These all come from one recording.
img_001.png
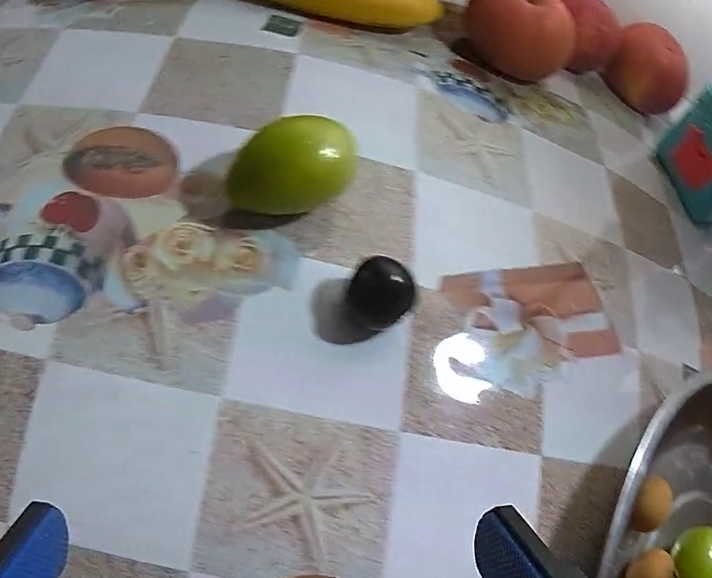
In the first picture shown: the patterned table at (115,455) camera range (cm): 14
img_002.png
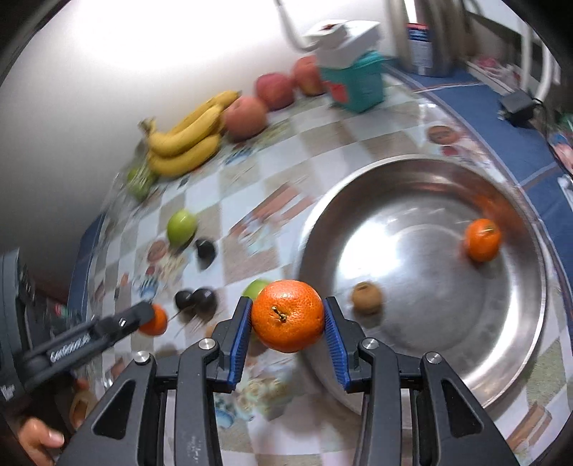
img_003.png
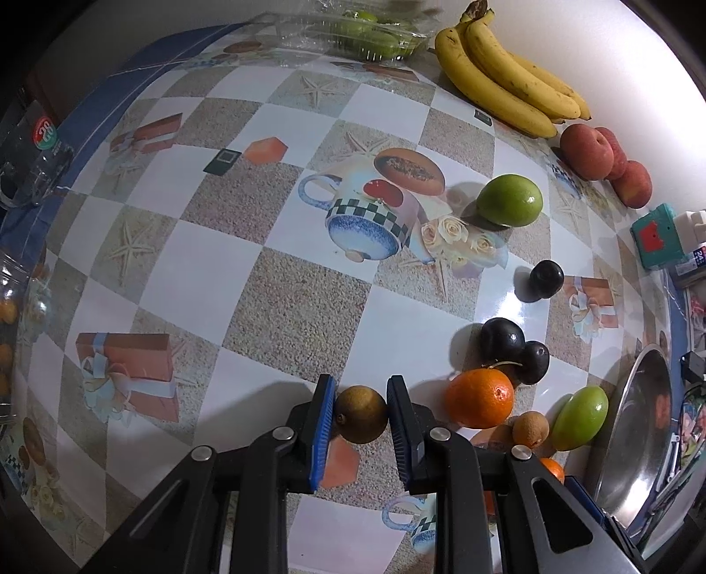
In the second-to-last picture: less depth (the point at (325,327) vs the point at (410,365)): point at (410,365)
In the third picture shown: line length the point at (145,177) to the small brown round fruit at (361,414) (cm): 23
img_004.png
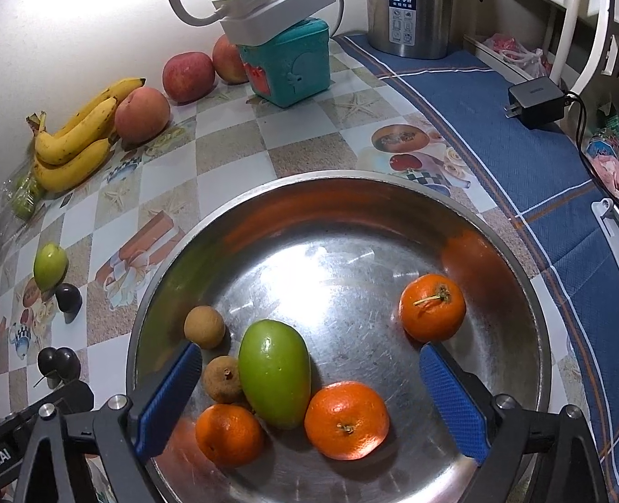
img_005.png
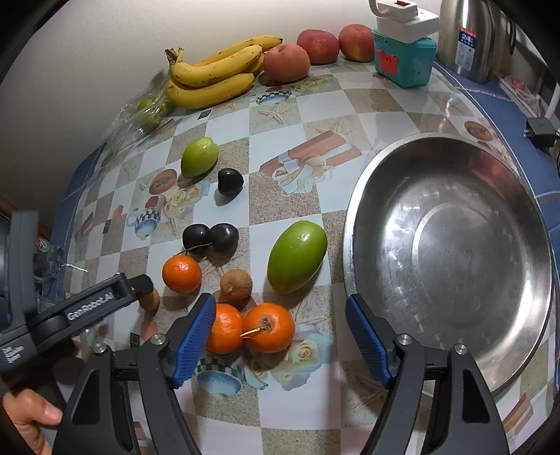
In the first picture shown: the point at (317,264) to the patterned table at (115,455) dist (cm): 11
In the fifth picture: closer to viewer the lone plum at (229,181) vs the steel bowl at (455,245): steel bowl
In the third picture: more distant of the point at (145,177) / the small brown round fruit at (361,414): point at (145,177)
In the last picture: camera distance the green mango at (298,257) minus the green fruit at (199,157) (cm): -7
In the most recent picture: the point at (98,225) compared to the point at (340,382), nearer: point at (340,382)
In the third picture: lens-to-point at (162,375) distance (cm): 12
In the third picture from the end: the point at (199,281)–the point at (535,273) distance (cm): 22
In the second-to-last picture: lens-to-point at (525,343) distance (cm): 11
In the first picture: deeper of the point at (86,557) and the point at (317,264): point at (317,264)
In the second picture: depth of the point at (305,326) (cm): 10
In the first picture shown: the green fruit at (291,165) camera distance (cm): 18
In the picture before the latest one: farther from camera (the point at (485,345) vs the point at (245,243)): point at (245,243)
